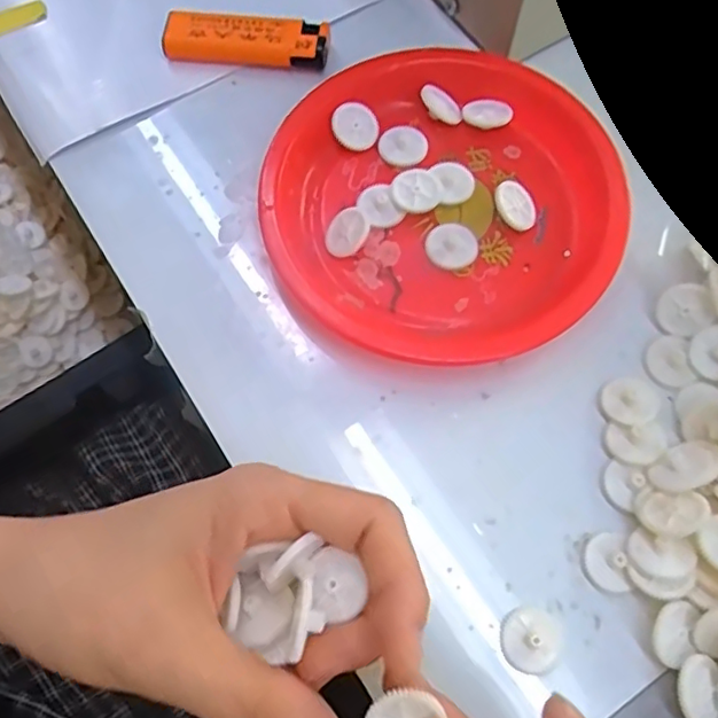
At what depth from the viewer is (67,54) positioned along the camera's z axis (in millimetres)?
333

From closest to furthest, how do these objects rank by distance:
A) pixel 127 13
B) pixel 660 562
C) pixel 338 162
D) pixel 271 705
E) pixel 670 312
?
1. pixel 271 705
2. pixel 660 562
3. pixel 670 312
4. pixel 338 162
5. pixel 127 13

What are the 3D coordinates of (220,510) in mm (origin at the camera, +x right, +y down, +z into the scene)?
(-41, 45, 196)

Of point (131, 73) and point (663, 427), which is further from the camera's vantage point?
point (131, 73)

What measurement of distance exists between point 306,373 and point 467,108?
0.15 metres

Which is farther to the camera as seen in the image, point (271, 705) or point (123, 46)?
point (123, 46)

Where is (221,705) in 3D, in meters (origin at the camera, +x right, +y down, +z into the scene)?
(-0.036, 0.090, 0.172)

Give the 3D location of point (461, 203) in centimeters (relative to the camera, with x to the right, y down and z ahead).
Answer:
(4.6, -6.9, 29.5)

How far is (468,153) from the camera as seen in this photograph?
0.31 m

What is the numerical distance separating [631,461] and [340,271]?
0.464 ft

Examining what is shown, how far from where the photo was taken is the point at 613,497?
25.0 cm

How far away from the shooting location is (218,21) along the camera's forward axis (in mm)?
323

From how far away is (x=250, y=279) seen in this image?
28.8 cm

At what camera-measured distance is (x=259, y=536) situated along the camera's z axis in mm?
194

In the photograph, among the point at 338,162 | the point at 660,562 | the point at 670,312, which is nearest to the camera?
the point at 660,562

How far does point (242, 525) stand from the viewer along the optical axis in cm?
19.2

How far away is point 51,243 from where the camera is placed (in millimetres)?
467

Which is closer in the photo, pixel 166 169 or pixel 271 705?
pixel 271 705

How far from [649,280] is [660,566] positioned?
0.374 feet

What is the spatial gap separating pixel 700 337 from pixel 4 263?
419mm

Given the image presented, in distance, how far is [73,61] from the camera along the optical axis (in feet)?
1.08

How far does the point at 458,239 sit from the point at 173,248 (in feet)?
0.41

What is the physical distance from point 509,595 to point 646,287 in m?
0.14
